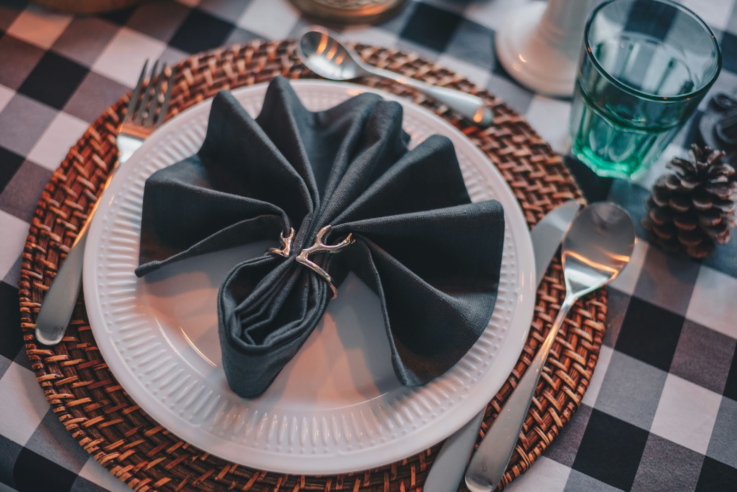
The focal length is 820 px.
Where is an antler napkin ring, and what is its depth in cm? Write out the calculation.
Position in the image: (311, 250)
Opposite edges: (270, 247), (339, 252)
Apparent size = √((339 − 270)² + (252 − 247)²) = 69 px
Actual size ≈ 3.9 cm
Distance from the camera = focal length × actual size / apparent size = 820 × 3.9 / 69 = 46.3 cm
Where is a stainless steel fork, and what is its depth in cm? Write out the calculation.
Position in the image: (126, 144)
Opposite edges: (40, 341), (164, 65)
Apparent size = √((164 − 40)² + (341 − 65)²) = 303 px
Actual size ≈ 20.1 cm
Distance from the camera = focal length × actual size / apparent size = 820 × 20.1 / 303 = 54.4 cm
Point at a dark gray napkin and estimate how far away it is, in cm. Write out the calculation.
Position in the image: (345, 195)
Opposite edges: (147, 180), (498, 278)
Apparent size = √((498 − 147)² + (278 − 180)²) = 364 px
Actual size ≈ 21.4 cm
Distance from the camera = focal length × actual size / apparent size = 820 × 21.4 / 364 = 48.2 cm
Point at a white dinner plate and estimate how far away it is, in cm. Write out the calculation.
Position in the image: (337, 353)
Opposite edges: (87, 290), (511, 367)
Apparent size = √((511 − 87)² + (367 − 290)²) = 431 px
Actual size ≈ 24.9 cm
Distance from the camera = focal length × actual size / apparent size = 820 × 24.9 / 431 = 47.4 cm
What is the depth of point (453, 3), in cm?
66.6
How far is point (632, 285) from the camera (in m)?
0.550
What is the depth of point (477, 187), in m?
0.531
